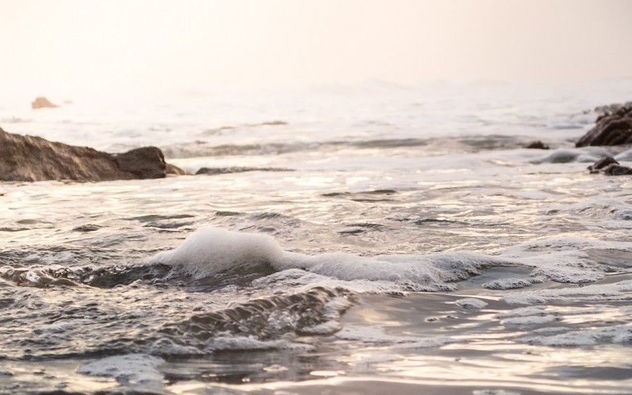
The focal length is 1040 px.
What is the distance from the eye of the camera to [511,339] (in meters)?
3.45

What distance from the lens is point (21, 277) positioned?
4786 mm

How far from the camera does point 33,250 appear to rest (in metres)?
5.83

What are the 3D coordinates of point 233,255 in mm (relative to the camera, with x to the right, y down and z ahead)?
(-383, 277, 4967)

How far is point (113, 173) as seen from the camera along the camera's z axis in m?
12.0

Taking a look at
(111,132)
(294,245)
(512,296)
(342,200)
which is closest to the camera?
(512,296)

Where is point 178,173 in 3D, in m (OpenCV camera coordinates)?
(-1.61, -0.27, 12.72)

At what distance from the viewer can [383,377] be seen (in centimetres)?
296

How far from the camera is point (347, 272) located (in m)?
4.71

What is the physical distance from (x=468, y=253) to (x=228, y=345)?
2.09 metres

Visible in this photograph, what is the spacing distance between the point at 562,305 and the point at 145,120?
1103 inches

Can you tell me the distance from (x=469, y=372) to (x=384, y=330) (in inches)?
27.0

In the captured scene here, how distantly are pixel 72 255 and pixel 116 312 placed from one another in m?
1.80

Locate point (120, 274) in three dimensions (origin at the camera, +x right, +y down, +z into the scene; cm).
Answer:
(-89, 36, 493)

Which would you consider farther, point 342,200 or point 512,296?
point 342,200

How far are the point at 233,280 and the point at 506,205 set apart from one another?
4.00m

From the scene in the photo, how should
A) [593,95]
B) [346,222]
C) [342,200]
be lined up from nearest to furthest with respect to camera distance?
[346,222] → [342,200] → [593,95]

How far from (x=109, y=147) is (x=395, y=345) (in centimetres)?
1591

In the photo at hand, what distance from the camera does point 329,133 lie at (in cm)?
2281

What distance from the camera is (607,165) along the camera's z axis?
11623 mm

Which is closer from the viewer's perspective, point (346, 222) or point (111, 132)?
point (346, 222)

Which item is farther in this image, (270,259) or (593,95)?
(593,95)

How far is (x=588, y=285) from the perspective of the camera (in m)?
4.45
